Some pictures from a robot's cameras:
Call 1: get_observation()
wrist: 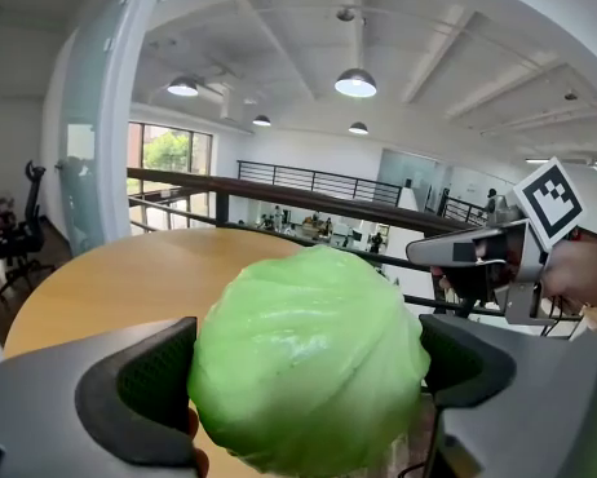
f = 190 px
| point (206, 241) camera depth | 75 centimeters. |
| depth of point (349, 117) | 533 centimeters. |
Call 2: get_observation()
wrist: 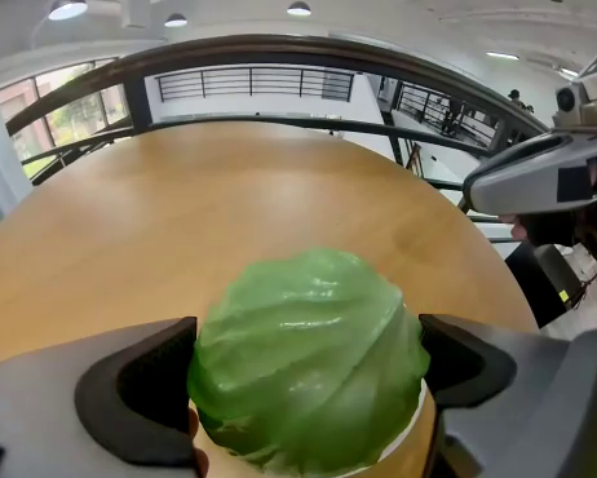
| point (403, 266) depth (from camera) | 18 centimeters. |
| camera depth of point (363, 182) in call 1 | 598 centimeters. |
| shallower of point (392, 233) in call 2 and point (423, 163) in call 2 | Point (392, 233) in call 2. |
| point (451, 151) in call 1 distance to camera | 487 centimeters. |
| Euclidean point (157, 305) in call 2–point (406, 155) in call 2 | 588 centimeters. |
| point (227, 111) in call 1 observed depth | 353 centimeters. |
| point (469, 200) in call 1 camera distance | 518 centimeters. |
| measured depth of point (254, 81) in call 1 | 450 centimeters. |
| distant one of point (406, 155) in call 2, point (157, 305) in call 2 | Point (406, 155) in call 2. |
